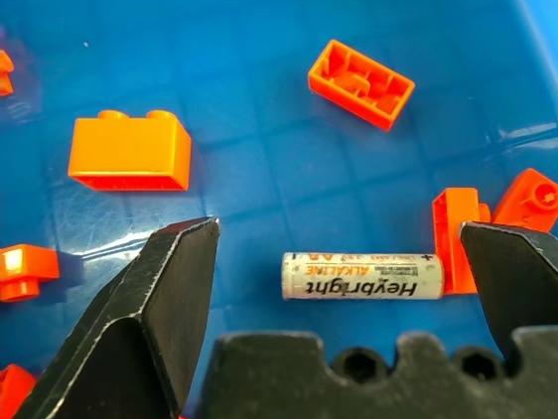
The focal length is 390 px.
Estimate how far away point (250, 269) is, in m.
0.126
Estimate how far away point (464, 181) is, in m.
0.132
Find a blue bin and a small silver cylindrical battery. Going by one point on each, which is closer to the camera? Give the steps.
Blue bin: pixel (526, 81), depth ~ 13.7 cm
Small silver cylindrical battery: pixel (312, 275), depth ~ 11.4 cm
Depths: 11.4 < 13.7
Closer to the camera: small silver cylindrical battery
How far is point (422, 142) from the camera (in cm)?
13.5
